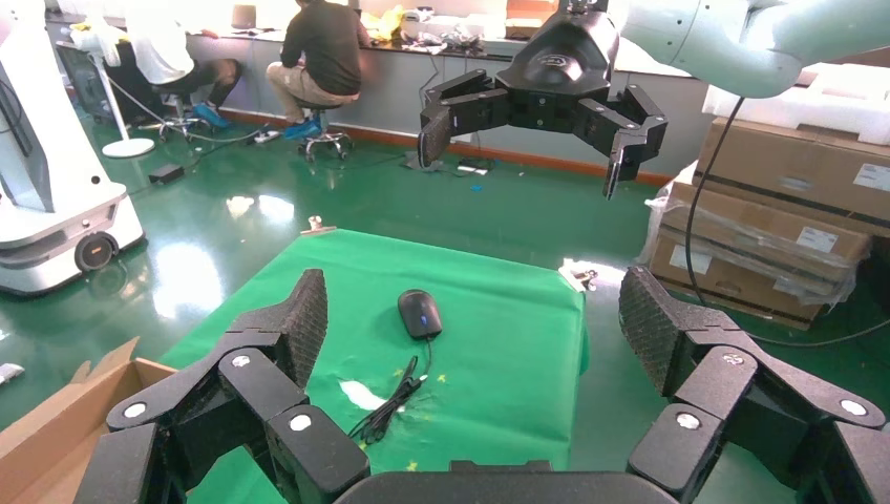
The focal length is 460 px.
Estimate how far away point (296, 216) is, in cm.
247.5
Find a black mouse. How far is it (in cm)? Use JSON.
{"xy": [418, 309], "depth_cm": 72.8}
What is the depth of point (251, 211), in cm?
249.3
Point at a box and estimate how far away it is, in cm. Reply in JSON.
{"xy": [807, 172], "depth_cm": 153.2}
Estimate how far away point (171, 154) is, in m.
3.111
